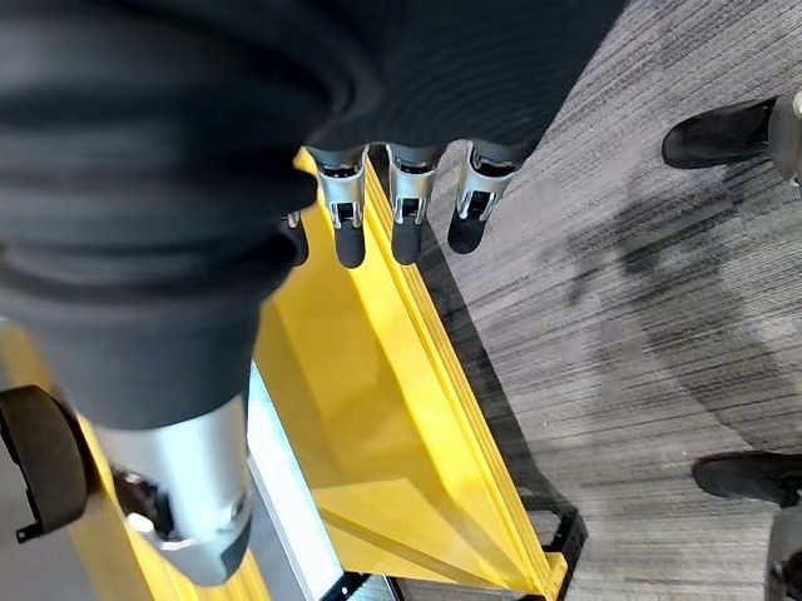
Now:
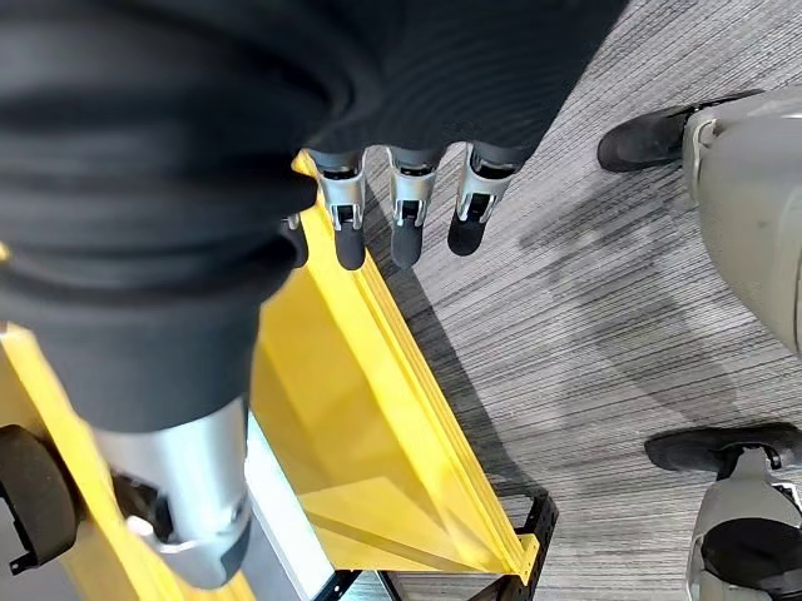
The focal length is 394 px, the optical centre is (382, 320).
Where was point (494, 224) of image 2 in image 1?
[539, 222]
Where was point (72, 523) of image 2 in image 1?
[82, 494]
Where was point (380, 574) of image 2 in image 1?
[389, 580]
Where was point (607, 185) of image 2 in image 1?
[670, 183]
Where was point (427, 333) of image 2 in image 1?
[459, 334]
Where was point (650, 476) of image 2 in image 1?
[696, 501]
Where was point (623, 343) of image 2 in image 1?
[676, 355]
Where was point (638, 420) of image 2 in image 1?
[687, 439]
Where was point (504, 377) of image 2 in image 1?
[539, 384]
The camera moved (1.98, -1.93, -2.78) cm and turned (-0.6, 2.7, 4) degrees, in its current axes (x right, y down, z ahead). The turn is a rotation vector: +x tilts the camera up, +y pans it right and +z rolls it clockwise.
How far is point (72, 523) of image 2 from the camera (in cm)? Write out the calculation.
Same point in image 1: (82, 494)
Lens distortion: small
Without the rotation = (82, 494) rotated by (0.6, -2.7, -4) degrees = (67, 517)
Shift in y = 517 - 523 = -6 px, too small to triangulate
Depth ≈ 29.6 cm
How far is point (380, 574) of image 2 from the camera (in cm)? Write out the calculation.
Same point in image 1: (389, 580)
Lens distortion: small
Without the rotation = (389, 580) rotated by (0.6, -2.7, -4) degrees = (388, 573)
Shift in x = 388 - 380 = 8 px, too small to triangulate
Depth ≈ 99.8 cm
